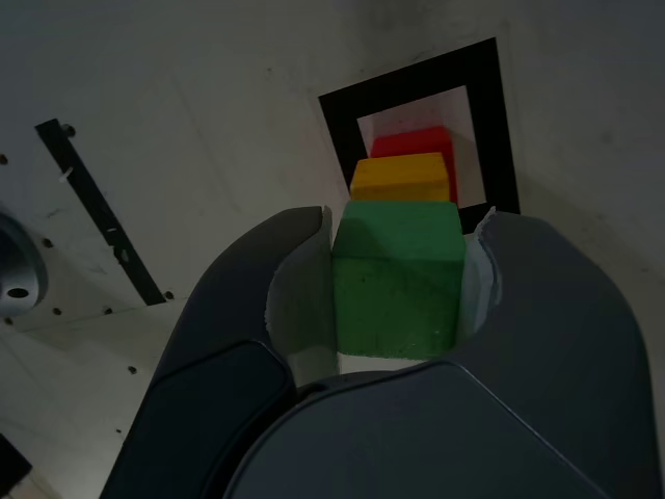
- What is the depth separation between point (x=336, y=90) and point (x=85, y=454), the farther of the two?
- Point (x=85, y=454) is 22.4 cm farther back.
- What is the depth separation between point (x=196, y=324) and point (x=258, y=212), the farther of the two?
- Point (x=258, y=212) is 19.7 cm farther back.
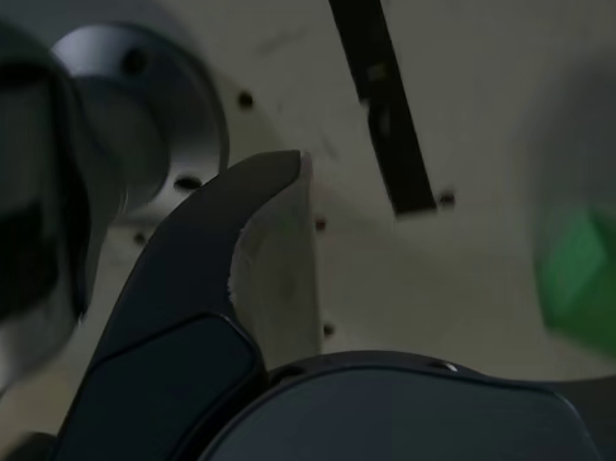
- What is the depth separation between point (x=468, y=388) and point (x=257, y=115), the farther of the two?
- Point (x=257, y=115) is 17.3 cm farther back.
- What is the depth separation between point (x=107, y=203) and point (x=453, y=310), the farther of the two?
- Point (x=453, y=310) is 6.2 cm farther back.
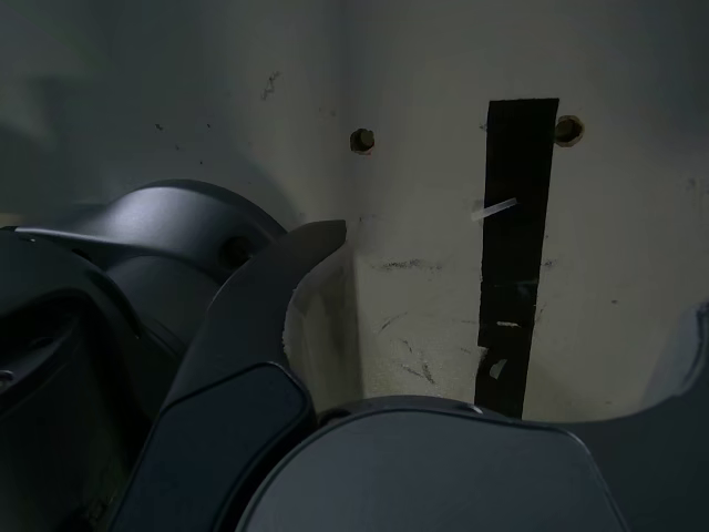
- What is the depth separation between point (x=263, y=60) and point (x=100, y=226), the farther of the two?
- Point (x=100, y=226) is 2.7 cm farther back.
